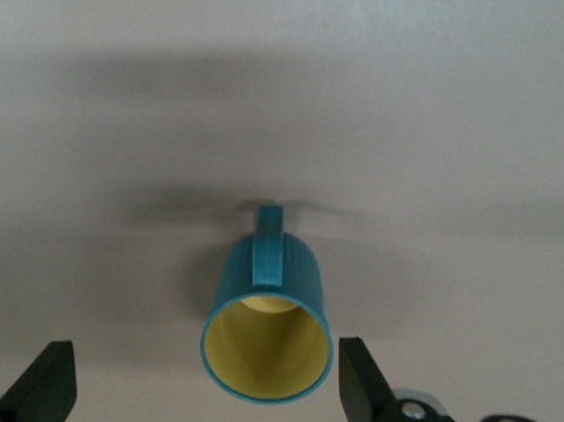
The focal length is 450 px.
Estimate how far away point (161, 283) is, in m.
0.379
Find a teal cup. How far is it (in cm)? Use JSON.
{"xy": [265, 341], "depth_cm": 34.4}
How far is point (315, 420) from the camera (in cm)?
40.8
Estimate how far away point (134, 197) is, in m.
0.356
